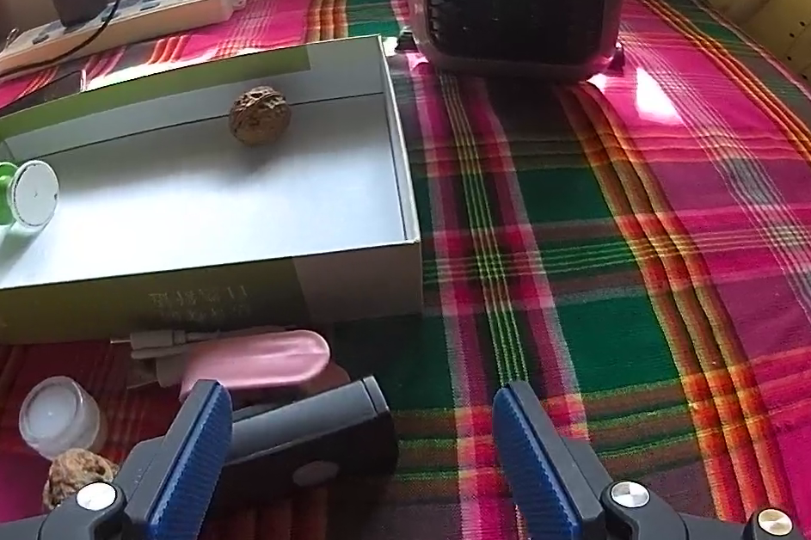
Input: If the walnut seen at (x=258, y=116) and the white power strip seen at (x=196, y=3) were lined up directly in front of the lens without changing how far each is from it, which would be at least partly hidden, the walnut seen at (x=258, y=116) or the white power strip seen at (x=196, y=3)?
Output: The white power strip.
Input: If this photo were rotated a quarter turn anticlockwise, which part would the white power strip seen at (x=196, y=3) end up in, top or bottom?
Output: Bottom.
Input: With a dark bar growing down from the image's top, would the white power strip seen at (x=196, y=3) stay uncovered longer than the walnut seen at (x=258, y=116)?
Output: No.
